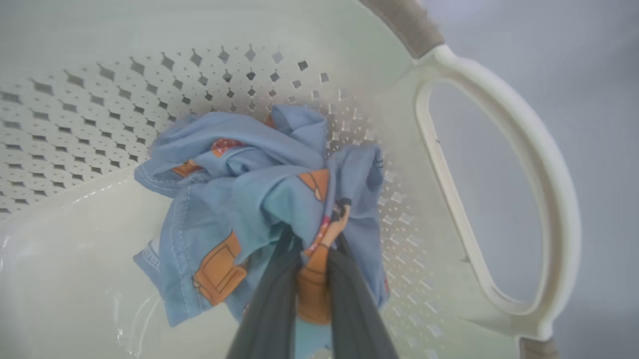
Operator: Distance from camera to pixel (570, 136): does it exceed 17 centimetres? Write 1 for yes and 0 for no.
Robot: 1
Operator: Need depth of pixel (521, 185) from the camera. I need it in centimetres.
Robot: 28.5 centimetres
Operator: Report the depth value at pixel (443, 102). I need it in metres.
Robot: 0.270 metres
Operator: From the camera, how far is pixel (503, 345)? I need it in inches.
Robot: 4.3 inches
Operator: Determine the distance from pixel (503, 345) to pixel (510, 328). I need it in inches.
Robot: 0.4 inches
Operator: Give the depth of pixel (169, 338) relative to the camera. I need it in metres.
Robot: 0.185 metres
